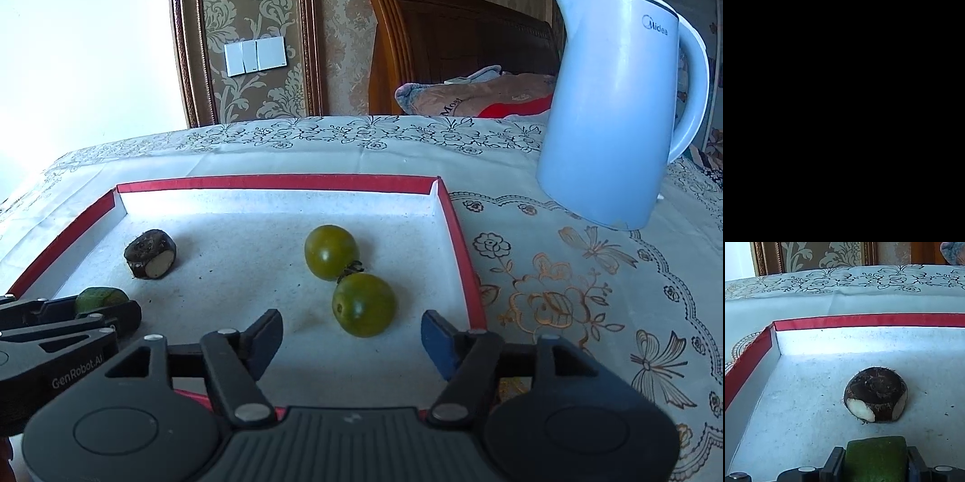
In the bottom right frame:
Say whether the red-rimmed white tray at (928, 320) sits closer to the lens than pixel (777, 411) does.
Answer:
No
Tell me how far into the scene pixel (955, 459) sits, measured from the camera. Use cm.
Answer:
16.9 centimeters
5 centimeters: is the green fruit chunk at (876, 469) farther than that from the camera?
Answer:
Yes
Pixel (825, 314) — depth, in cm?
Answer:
36.3 centimeters
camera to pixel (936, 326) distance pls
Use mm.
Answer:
262 millimeters
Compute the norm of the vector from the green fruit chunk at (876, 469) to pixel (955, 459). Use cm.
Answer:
6.7 centimeters
